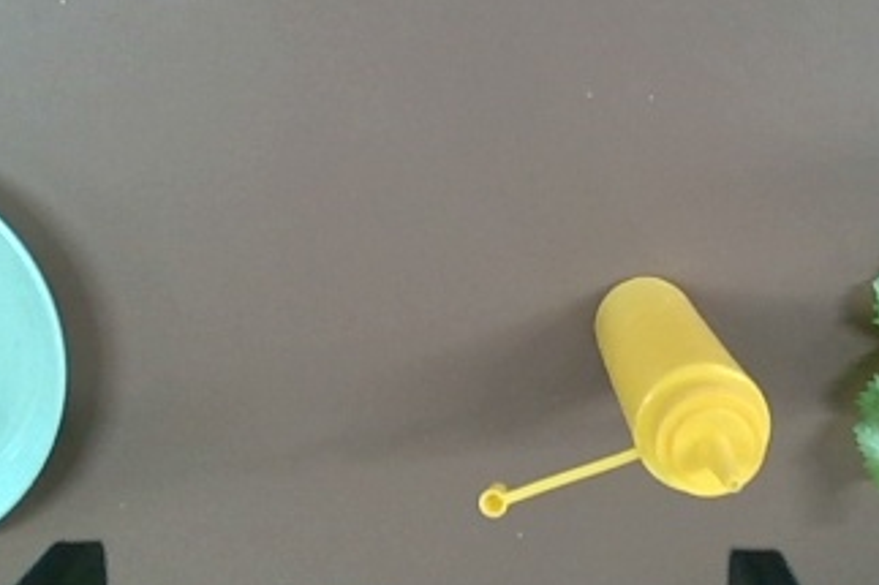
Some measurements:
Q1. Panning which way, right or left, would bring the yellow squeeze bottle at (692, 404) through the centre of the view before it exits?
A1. right

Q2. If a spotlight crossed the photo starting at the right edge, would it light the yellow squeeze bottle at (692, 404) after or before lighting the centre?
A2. before

